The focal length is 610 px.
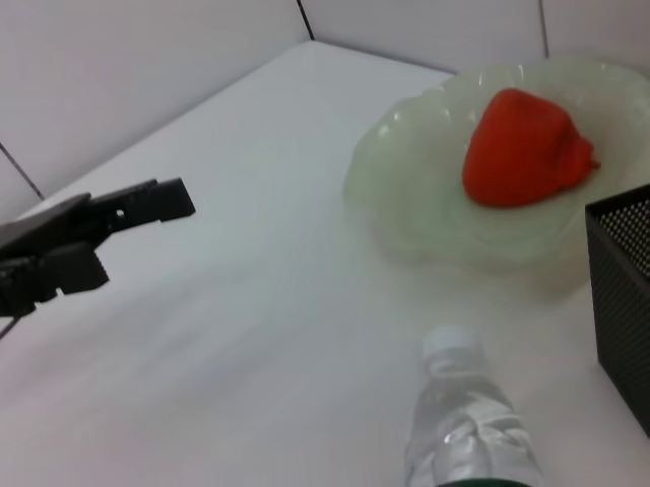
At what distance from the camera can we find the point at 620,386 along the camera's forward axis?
312 millimetres

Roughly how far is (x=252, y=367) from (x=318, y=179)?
0.212 meters

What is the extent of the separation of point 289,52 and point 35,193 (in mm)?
363

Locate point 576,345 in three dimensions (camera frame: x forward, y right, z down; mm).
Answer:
(346, 136, 56)

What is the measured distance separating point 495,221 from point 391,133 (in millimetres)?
115

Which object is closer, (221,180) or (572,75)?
(572,75)

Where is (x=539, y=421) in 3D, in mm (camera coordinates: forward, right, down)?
(320, 107, 91)

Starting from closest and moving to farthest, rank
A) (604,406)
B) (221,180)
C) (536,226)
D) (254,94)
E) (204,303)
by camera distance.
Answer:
(604,406) → (536,226) → (204,303) → (221,180) → (254,94)

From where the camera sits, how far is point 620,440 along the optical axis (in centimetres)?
29.9

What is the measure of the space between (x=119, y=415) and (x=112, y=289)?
0.484ft

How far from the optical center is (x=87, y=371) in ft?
1.536

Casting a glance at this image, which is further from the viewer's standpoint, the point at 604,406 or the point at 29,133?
the point at 29,133

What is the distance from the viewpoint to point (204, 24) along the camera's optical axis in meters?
0.755

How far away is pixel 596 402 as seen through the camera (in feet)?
1.042

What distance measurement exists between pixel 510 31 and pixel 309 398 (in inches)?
13.85

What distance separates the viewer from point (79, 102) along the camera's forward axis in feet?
2.340

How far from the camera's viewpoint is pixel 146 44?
0.727 metres

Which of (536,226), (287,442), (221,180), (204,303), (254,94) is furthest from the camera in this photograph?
(254,94)

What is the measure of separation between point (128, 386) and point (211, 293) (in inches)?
3.64

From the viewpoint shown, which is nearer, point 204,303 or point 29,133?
point 204,303

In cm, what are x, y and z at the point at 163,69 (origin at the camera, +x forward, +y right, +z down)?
(74.9, -20.4, -21.3)

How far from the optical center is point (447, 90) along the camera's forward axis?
504mm

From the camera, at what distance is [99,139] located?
0.743 meters
